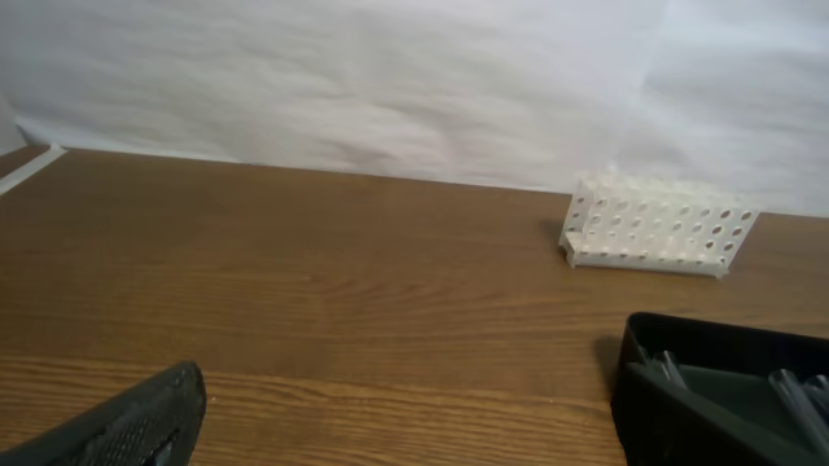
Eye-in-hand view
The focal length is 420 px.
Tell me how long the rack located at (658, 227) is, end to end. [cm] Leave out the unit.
19.4

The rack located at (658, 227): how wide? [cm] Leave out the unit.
10.2

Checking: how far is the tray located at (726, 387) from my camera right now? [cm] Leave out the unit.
32.9

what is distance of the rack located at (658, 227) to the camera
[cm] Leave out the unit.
45.0

